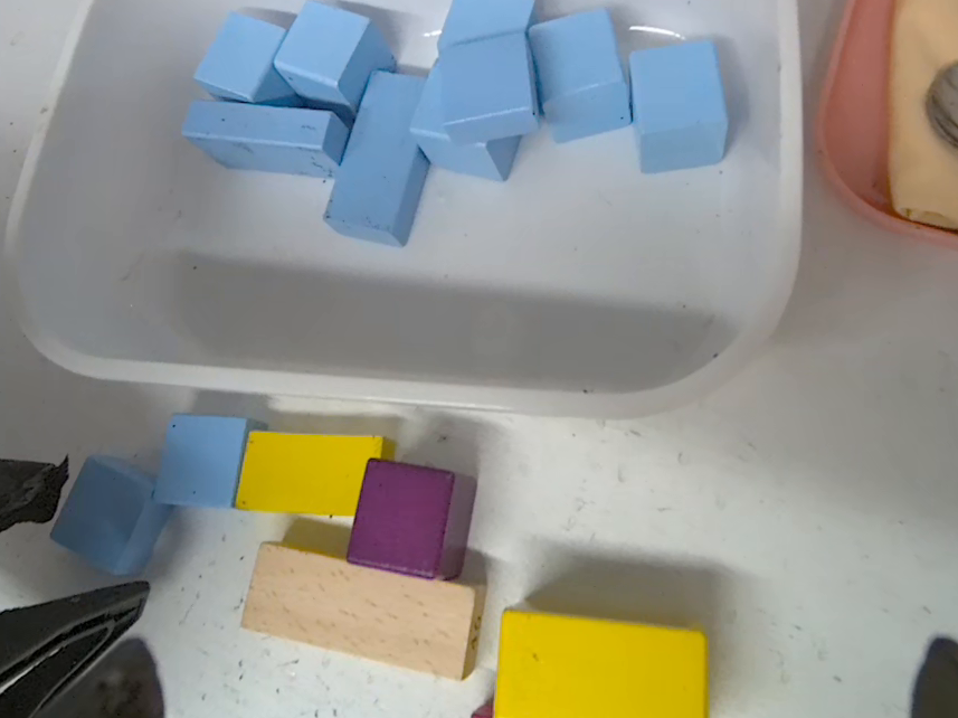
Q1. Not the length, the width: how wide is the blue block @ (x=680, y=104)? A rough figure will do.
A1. ~3cm

